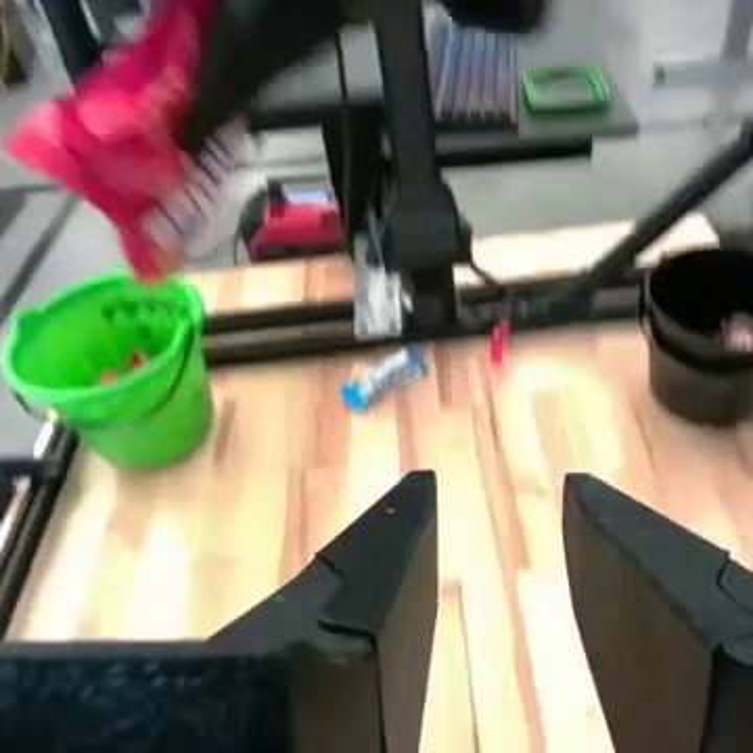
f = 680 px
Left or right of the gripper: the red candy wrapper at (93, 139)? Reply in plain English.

Looks like left.

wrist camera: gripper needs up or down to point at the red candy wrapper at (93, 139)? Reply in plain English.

Up, toward the red candy wrapper at (93, 139).

